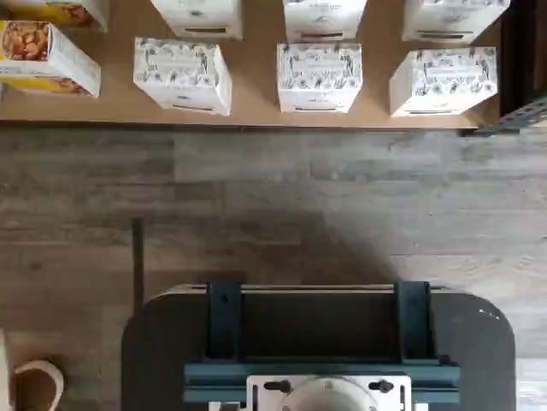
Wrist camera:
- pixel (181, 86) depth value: 76.3 centimeters
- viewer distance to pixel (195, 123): 94.1 centimeters
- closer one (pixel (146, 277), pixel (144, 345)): Pixel (144, 345)
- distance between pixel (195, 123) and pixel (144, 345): 43.6 centimeters
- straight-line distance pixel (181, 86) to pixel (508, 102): 57.0 centimeters
